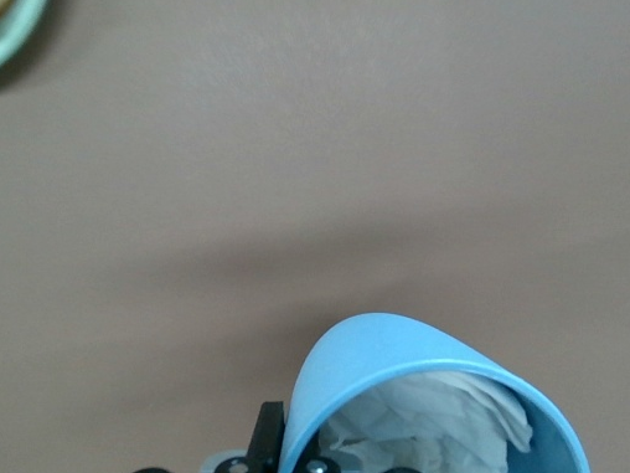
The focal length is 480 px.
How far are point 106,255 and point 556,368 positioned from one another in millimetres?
339

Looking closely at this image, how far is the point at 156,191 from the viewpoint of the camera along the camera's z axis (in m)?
0.33

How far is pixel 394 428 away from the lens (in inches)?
6.16

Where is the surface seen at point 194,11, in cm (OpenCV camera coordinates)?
(-7.6, -14.2, 30.6)

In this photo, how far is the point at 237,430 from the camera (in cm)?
36.0

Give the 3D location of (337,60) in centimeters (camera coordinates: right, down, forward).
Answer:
(1.5, -11.4, 31.3)

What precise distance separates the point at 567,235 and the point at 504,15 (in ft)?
0.51

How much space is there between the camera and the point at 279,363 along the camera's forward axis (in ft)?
1.15

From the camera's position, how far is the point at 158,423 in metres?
0.36

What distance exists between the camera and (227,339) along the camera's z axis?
13.63 inches

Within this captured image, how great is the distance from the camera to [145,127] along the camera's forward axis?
12.53 inches

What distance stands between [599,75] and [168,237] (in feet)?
1.02

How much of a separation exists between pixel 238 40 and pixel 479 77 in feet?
0.52

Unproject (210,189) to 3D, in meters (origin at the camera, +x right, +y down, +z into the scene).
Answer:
(-0.071, -0.032, 0.326)

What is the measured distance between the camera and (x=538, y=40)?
1.028 feet

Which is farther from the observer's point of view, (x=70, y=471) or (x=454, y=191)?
(x=70, y=471)

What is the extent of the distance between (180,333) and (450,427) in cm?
23.8

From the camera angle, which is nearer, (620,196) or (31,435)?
(620,196)

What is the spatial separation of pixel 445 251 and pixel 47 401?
1.022ft

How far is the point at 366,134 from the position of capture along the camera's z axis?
322 mm
